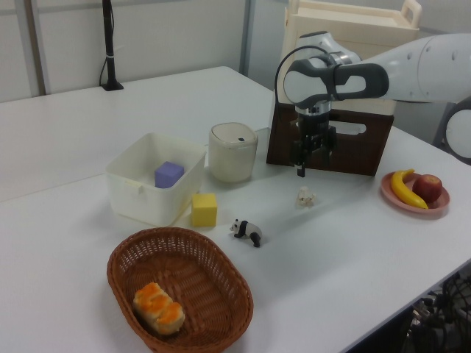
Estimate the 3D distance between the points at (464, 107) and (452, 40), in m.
0.134
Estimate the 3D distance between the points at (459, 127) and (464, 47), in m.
0.137
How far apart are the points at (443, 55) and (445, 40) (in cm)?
3.0
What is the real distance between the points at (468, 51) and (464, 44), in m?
0.017
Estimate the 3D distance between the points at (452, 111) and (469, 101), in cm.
2.6
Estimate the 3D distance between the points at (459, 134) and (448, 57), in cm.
13.7
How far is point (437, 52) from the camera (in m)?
0.695
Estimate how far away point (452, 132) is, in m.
0.628
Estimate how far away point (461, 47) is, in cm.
66.7
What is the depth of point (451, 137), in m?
0.632
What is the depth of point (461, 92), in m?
0.682
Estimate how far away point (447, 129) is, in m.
0.639
